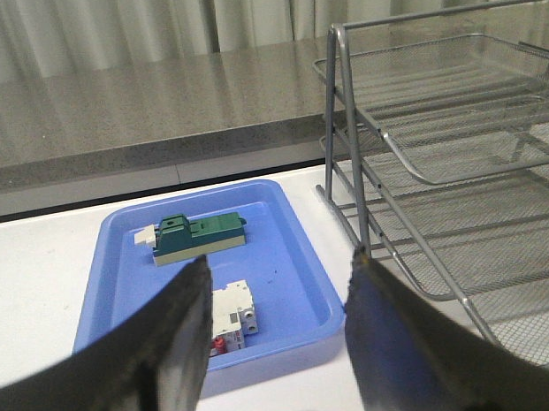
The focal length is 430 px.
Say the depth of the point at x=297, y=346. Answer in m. Roughly 0.400m.
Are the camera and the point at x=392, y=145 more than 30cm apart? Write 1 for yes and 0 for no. 1
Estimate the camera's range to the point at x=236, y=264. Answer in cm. Roughly 55.0cm.
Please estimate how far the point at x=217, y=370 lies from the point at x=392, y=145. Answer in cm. Roughly 25.1cm.
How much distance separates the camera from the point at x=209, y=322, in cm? Roughly 11.5cm.
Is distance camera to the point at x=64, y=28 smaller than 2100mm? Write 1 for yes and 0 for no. 1
